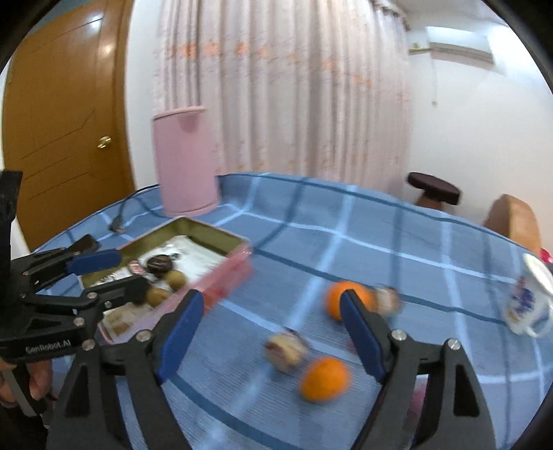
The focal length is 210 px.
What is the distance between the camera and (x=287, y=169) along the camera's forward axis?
1.305 metres

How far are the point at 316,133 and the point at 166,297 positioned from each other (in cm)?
140.6

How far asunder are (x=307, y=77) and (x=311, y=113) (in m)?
0.258

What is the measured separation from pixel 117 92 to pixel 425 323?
4.425 feet

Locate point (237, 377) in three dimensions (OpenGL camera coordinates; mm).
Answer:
(-28, -124, -156)

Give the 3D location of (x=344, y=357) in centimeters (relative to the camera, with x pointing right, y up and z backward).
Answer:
(7.1, -11.5, -17.0)

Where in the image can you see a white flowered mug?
(529, 305)

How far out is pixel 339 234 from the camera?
349 mm

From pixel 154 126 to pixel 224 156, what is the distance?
2.486ft

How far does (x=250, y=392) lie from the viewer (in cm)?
14.4

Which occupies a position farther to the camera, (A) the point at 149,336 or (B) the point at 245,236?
(B) the point at 245,236

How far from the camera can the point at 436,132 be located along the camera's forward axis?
62.94 inches

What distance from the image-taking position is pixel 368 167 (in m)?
1.752

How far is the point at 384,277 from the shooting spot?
263mm

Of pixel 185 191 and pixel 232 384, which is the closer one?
pixel 232 384

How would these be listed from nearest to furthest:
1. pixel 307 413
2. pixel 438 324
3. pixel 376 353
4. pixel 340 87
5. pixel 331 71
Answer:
pixel 376 353, pixel 307 413, pixel 438 324, pixel 331 71, pixel 340 87

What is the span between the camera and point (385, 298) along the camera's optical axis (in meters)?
0.193

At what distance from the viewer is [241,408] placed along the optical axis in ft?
0.426

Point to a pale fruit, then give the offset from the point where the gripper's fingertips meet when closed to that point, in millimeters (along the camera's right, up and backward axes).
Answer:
[286,350], offset (12, -54, -24)
